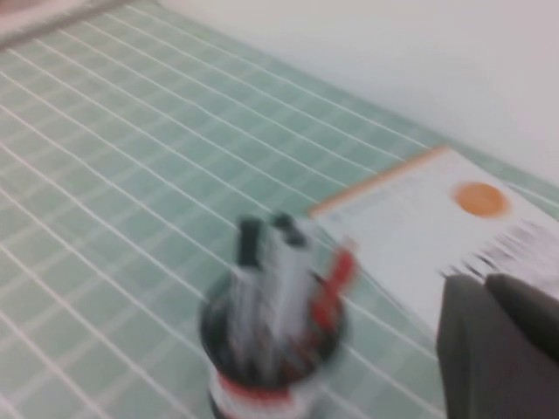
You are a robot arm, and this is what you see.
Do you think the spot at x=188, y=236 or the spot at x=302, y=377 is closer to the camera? spot at x=302, y=377
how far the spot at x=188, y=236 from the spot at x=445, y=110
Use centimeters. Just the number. 34.0
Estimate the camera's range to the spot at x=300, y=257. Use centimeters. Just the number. 27.0
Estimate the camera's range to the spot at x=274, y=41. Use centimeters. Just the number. 75.4
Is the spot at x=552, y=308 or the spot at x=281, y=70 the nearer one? spot at x=552, y=308
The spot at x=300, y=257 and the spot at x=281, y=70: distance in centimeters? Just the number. 52.5
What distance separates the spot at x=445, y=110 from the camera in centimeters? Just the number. 62.5
